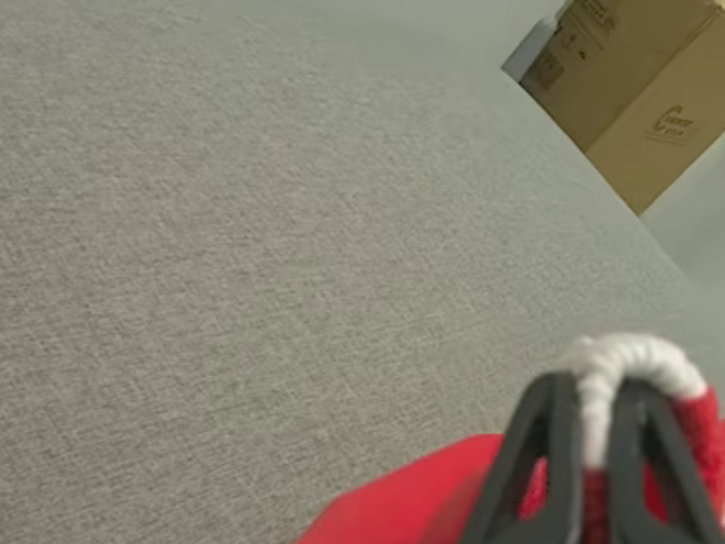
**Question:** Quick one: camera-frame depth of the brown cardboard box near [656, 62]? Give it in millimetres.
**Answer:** 1191

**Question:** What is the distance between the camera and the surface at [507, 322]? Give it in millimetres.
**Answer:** 392

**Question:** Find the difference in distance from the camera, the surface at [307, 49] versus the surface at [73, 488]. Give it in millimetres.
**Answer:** 218

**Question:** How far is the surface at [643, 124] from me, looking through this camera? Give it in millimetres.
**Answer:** 1290

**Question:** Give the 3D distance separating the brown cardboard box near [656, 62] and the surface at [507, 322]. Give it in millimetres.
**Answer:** 914

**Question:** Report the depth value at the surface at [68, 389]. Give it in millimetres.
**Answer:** 245

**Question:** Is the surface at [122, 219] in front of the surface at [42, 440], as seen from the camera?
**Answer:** No

